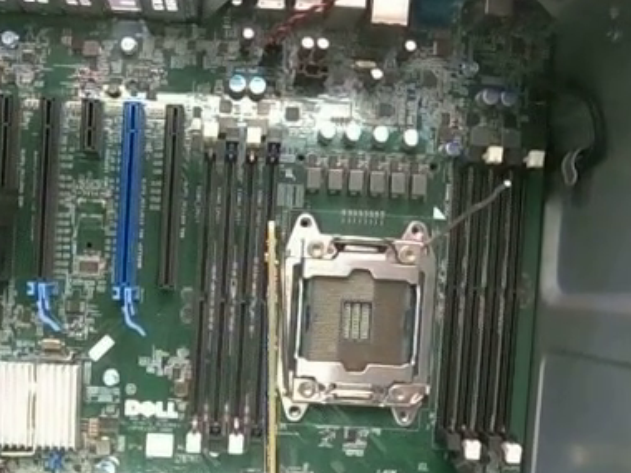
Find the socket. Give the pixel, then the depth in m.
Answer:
(354, 312), 0.330 m

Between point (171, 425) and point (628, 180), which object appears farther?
point (171, 425)

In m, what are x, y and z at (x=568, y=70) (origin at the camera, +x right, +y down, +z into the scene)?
(0.121, -0.079, 0.342)

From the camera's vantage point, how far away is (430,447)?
33.4cm

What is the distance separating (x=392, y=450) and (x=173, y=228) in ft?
0.518

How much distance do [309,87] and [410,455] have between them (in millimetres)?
193

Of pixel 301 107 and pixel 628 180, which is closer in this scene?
pixel 628 180

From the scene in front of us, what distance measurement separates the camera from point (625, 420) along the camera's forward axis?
0.269 metres

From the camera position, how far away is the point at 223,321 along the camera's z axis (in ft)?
1.051

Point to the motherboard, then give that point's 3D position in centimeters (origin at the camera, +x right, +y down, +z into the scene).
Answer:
(87, 296), at (-11.4, 2.9, 31.4)

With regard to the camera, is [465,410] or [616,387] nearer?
[616,387]

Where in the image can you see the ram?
(274, 362)

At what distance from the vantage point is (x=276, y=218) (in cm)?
32.9

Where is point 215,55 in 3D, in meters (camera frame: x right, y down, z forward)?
(-0.051, -0.089, 0.331)

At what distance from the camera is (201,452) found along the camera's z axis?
0.316 meters

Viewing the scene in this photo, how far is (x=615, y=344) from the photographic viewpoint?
0.930ft

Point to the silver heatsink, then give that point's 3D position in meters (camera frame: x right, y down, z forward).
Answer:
[30,405], at (-0.139, 0.083, 0.300)

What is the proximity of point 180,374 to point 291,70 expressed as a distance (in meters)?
0.161

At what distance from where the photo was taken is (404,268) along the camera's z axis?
1.088 feet

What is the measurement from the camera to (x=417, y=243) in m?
0.335

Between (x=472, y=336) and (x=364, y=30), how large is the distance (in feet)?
0.521
